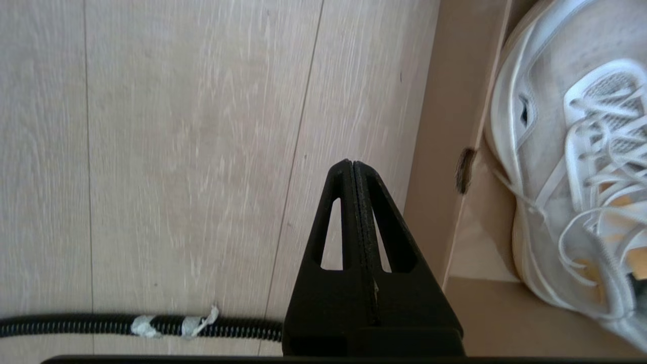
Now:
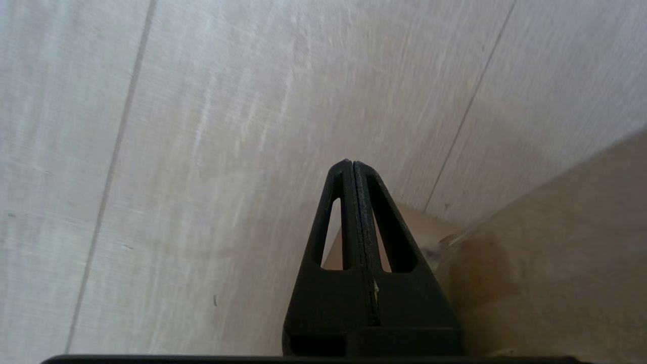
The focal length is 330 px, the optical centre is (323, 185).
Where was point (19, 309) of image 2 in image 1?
[282, 108]
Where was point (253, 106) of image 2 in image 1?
out of view
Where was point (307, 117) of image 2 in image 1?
out of view
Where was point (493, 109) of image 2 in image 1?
out of view
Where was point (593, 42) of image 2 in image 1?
out of view
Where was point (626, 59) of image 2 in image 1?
out of view
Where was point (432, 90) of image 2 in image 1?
out of view
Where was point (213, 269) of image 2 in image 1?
[409, 71]
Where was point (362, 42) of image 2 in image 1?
out of view
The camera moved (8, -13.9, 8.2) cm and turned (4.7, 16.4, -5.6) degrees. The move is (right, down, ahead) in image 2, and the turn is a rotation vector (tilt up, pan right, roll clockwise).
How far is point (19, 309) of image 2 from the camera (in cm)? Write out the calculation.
Same point in image 1: (282, 108)
Lens distortion: small
With the camera's turn undone = (282, 108) rotated by (-4.7, -16.4, 5.6) degrees = (189, 123)
Disparity in y = 123 - 309 = -186 px
Pixels from centre = 123 - 185 = -62 px
Depth = (focal length * move down - pixels from centre * move ahead) / disparity = (330 * (-13.9) - (-62) * 8.2) / (-186) = (-4587 - (-508.4)) / (-186) = -4078.6 / (-186) = 21.9 cm
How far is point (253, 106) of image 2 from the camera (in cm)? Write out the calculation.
Same point in image 1: out of view, so can't triangulate
Depth: about 22.5 cm
